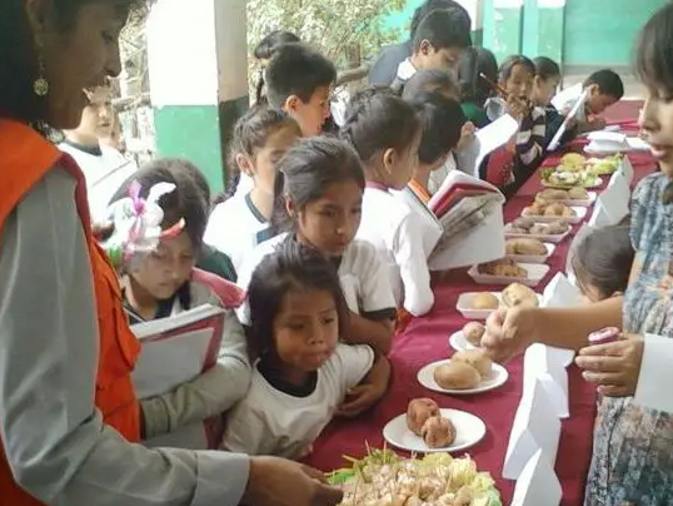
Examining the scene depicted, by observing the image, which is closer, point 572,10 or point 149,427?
point 149,427

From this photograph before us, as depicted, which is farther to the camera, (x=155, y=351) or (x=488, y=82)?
(x=488, y=82)

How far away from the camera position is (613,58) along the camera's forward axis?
11421mm

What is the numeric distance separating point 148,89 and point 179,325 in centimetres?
220

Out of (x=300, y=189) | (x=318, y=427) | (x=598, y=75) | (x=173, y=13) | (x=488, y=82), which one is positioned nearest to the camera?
(x=318, y=427)

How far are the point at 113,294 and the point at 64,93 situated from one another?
0.24m

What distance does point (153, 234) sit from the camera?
1.48 m

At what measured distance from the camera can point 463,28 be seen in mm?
3642

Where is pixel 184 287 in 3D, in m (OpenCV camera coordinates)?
(-0.27, 0.06, 1.57)

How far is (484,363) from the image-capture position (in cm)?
175

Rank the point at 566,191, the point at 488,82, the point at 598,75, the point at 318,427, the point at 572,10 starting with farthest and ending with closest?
the point at 572,10 → the point at 598,75 → the point at 488,82 → the point at 566,191 → the point at 318,427

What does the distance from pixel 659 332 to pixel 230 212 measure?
1330 millimetres

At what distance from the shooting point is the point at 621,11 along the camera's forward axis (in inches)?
445

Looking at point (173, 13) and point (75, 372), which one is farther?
point (173, 13)

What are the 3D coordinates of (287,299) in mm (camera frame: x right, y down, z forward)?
(-88, 85, 1556)

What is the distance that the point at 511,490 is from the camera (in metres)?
1.31

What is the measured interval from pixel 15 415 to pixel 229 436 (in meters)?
0.65

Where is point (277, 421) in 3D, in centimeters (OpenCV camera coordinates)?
(-10, 29, 150)

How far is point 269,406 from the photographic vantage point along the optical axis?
4.97 ft

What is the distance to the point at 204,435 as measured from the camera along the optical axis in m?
1.43

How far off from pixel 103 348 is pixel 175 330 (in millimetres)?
278

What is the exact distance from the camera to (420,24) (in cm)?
371

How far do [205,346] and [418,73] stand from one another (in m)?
2.20
